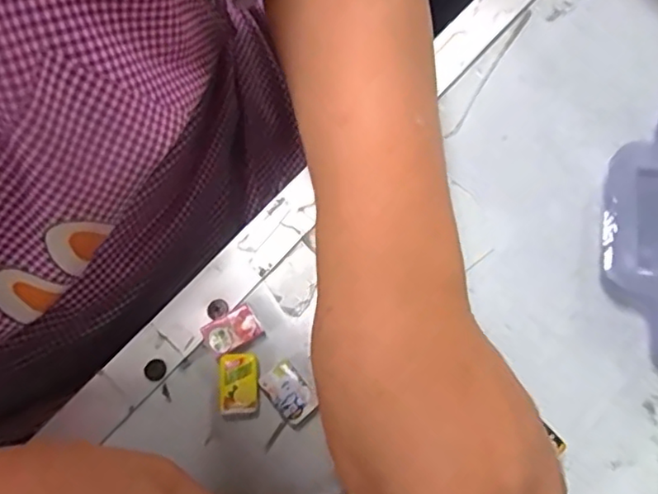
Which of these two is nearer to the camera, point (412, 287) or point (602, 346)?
point (412, 287)

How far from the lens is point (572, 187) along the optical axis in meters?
0.30

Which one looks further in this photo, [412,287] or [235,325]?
[235,325]

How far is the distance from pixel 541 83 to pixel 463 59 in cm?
4.3

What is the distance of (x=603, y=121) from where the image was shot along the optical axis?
0.31m

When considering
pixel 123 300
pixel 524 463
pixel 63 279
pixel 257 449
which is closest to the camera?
pixel 524 463

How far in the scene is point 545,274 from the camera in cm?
28.9

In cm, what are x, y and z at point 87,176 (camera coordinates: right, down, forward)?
(-8.4, -2.5, 21.0)

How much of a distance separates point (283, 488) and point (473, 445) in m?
0.11

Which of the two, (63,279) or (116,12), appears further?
(63,279)

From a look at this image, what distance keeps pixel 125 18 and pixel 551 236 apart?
0.21 m

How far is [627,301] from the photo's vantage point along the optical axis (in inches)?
11.17

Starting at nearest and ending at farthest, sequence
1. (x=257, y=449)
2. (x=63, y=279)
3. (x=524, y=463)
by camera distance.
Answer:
(x=524, y=463), (x=63, y=279), (x=257, y=449)

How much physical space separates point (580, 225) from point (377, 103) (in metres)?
0.13

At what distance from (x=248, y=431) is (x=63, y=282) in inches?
4.02

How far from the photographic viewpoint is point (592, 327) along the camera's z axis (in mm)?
282

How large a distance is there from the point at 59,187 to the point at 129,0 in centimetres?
6.8

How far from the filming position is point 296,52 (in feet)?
0.82

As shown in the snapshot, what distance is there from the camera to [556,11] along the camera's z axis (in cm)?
33.1

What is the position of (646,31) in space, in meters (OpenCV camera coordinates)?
(0.173, -0.117, 0.326)

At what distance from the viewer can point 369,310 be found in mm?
201

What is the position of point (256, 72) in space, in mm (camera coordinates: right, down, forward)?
(-43, -104, 357)

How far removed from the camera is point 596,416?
0.27m
